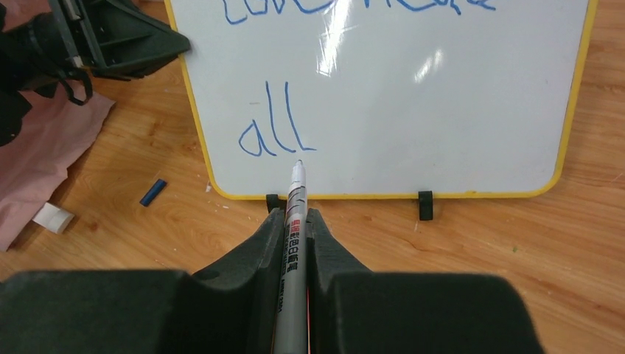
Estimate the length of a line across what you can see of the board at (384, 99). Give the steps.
Physical size ≈ 34.5 cm
Opposite edges: (190, 99), (575, 99)
Size in pixels = 575 − 190 = 385 px
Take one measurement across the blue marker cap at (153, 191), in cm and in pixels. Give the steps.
Physical size ≈ 4.1 cm
Opposite edges: (143, 204), (163, 180)
Size in pixels = √((163 − 143)² + (204 − 180)²) = 31 px
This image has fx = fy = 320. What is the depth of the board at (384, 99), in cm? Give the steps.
Distance from the camera = focal length × physical size ÷ size in pixels = 320 × 34.5 ÷ 385 = 28.7 cm
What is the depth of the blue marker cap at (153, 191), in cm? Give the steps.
Distance from the camera = focal length × physical size ÷ size in pixels = 320 × 4.1 ÷ 31 = 42.3 cm
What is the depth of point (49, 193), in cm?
45.4
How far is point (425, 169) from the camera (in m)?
0.30
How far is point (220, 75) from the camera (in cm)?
30.9
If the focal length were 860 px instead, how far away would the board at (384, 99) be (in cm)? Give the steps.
Distance from the camera = focal length × physical size ÷ size in pixels = 860 × 34.5 ÷ 385 = 77.1 cm
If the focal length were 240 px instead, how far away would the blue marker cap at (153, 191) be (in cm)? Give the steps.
Distance from the camera = focal length × physical size ÷ size in pixels = 240 × 4.1 ÷ 31 = 31.7 cm
